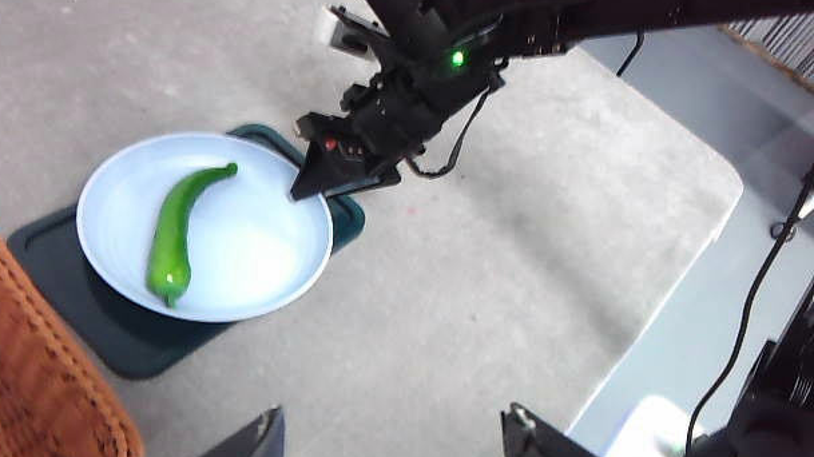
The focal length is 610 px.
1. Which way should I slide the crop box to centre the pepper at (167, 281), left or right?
Left
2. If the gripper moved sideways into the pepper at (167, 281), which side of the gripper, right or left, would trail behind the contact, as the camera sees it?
Right
